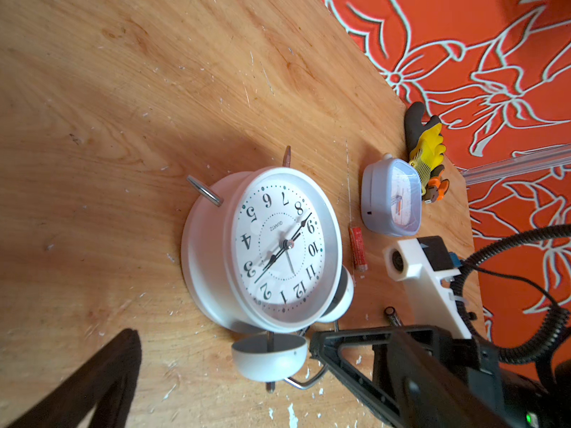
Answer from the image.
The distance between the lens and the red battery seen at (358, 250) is 293 mm.
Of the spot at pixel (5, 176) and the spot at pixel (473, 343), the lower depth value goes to the spot at pixel (5, 176).
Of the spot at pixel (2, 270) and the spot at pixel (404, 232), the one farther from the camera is the spot at pixel (404, 232).
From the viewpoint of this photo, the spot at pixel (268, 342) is 147 mm away.
